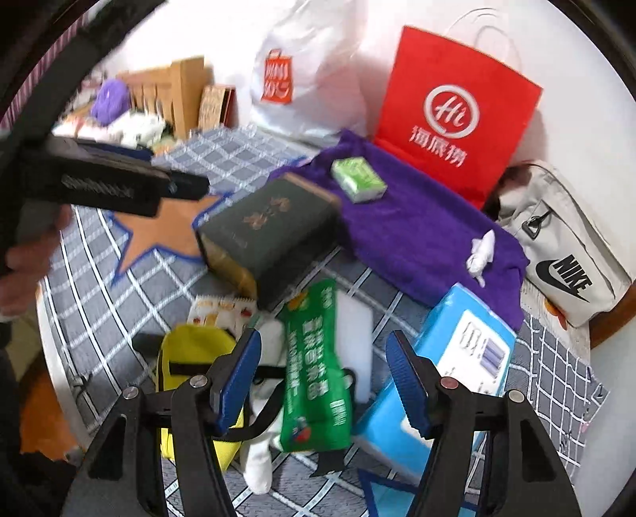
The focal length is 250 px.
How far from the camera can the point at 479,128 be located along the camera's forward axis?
10.19 inches

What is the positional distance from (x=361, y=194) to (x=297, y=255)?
15.6cm

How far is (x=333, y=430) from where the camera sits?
0.111 metres

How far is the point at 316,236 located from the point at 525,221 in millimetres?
338

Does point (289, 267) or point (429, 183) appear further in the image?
point (429, 183)

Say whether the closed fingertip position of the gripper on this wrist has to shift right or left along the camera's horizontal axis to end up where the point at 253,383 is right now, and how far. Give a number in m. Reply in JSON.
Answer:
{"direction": "left", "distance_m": 0.051}

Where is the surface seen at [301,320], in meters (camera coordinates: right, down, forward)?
(-0.016, 0.037, 0.179)

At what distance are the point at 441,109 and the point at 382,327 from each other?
1.063ft

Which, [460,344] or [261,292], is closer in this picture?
[460,344]

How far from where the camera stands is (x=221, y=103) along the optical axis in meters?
0.620

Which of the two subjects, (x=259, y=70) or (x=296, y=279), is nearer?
(x=296, y=279)

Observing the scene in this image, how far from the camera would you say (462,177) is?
0.325 metres

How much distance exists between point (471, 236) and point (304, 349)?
31.3cm

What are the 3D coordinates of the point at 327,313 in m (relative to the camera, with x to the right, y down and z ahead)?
(0.003, 0.030, 0.168)

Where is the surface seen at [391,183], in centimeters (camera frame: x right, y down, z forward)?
(11.3, -14.4, 37.6)

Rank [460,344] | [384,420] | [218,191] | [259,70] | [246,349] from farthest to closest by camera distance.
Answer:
[259,70] → [218,191] → [460,344] → [384,420] → [246,349]

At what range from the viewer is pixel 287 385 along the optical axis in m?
0.151

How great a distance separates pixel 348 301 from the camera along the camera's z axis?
0.183m

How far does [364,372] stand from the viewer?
0.173 metres

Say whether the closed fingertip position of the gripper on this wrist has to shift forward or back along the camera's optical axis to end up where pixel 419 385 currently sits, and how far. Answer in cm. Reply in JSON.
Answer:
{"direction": "back", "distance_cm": 5.7}

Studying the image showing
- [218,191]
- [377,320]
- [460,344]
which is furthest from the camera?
[218,191]

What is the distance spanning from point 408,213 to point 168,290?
0.322 metres

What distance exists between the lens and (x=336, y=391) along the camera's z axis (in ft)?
0.416

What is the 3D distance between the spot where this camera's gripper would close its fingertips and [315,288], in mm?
66

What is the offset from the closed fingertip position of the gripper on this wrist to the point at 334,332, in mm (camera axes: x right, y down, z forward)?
(6, 4, 28)

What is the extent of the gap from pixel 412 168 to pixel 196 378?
0.405 m

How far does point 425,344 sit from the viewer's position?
0.533ft
